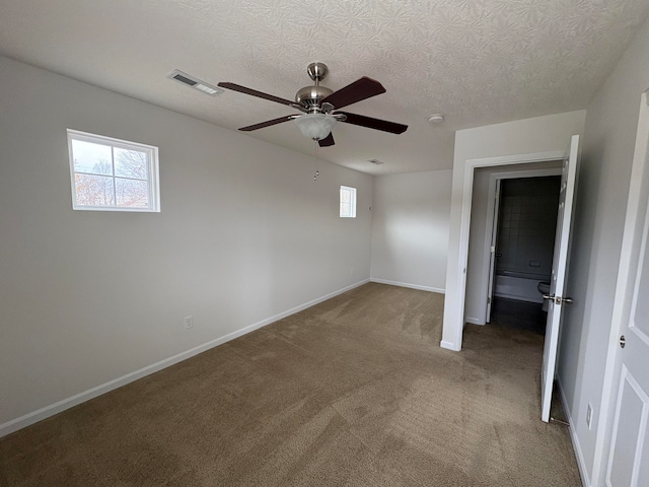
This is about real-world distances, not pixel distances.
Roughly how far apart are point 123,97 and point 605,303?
3598mm

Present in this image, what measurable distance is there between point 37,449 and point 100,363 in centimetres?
61

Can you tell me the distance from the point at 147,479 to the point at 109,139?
7.85 ft

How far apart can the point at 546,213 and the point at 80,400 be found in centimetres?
680

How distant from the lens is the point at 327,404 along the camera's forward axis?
215 centimetres

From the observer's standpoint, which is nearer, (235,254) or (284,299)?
(235,254)

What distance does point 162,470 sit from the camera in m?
1.58

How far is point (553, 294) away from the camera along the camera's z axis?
6.49ft

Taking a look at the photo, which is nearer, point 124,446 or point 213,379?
point 124,446

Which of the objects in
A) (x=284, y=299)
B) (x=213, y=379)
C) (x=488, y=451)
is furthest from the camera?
(x=284, y=299)

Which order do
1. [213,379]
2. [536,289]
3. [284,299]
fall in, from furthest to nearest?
[536,289], [284,299], [213,379]

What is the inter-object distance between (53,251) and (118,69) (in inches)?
53.4

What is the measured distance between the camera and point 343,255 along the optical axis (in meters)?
5.28

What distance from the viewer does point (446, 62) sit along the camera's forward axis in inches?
64.1

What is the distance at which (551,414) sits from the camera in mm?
2086

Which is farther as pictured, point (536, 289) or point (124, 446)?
point (536, 289)

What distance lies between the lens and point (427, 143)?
11.1ft

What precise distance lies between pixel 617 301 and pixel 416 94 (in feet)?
5.74

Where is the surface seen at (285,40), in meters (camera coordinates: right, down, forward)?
(-0.21, -1.10, 1.46)

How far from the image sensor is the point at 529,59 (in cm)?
157

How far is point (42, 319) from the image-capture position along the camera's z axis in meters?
1.93

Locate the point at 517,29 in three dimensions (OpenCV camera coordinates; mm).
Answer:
(951, -1051, 1334)

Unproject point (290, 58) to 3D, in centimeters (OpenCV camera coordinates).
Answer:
(-20, -111, 162)
